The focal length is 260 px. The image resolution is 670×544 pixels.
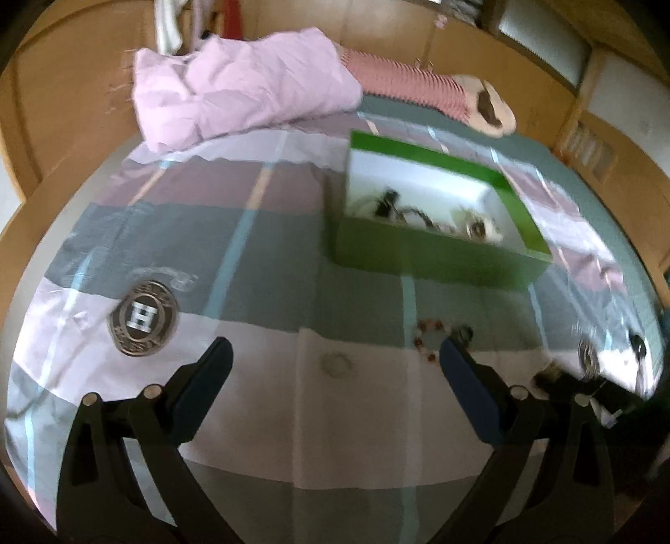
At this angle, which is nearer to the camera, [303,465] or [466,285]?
[303,465]

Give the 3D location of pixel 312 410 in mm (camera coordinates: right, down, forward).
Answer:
(-18, 114, 179)

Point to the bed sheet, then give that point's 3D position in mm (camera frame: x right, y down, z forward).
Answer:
(260, 402), at (-59, 107, 177)

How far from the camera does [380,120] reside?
585 mm

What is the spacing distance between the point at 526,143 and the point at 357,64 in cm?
90.6

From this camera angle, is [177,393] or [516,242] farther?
[516,242]

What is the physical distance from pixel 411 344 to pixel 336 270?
10.7cm

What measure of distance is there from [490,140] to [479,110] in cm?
14.6

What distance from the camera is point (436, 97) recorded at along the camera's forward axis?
0.775 metres

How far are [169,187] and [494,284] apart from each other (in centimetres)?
47.4

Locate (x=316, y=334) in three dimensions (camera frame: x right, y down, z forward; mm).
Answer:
(-16, 60, 221)

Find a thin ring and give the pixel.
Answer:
(335, 363)

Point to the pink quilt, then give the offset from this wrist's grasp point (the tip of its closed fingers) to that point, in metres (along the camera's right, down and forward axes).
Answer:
[239,84], offset (-0.192, -0.400, 0.265)

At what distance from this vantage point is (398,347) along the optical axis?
225mm

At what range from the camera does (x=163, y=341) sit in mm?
189

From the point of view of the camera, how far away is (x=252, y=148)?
16.10 inches

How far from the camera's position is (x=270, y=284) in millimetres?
246

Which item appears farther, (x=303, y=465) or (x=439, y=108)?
(x=439, y=108)

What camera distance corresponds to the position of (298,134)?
464 millimetres

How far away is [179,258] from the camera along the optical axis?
246 mm
